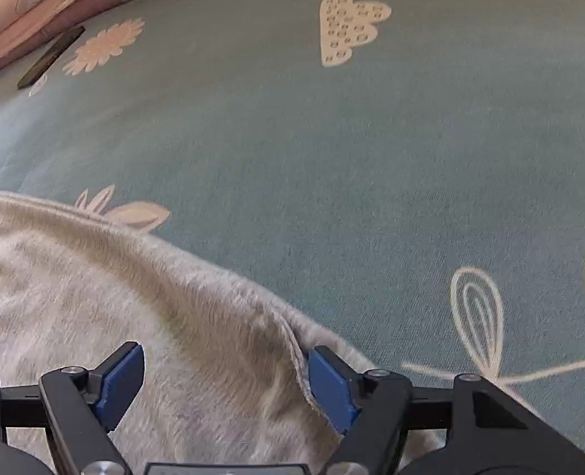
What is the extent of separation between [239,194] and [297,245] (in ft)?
0.197

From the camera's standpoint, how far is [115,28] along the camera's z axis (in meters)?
0.573

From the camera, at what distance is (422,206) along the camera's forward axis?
0.223 metres

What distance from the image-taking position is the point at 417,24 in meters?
0.322

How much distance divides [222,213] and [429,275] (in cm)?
13.4

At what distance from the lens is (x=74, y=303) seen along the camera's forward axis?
0.256 meters

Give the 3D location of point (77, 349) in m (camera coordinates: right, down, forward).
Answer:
(-0.138, 0.072, 0.233)

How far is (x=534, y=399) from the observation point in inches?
5.97

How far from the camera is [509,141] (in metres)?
0.228

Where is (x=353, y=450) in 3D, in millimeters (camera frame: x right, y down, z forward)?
(11, 36, 63)

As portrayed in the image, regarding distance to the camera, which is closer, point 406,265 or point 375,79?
point 406,265

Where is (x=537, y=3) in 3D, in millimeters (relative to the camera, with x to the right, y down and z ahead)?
(247, -224, 301)

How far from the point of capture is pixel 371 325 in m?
0.194

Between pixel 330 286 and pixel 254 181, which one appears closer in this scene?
pixel 330 286

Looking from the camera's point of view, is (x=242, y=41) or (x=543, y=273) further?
(x=242, y=41)

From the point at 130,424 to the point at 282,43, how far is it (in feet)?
1.118

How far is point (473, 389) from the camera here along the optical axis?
8.2cm

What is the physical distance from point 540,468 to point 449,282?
147 millimetres

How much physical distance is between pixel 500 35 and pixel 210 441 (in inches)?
14.17

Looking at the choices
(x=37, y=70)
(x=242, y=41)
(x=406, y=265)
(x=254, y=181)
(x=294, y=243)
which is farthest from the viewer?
(x=37, y=70)

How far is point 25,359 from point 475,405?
0.943 feet

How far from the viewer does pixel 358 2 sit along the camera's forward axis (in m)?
0.371

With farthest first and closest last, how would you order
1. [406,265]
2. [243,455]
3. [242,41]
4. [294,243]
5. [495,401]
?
[242,41], [294,243], [406,265], [243,455], [495,401]
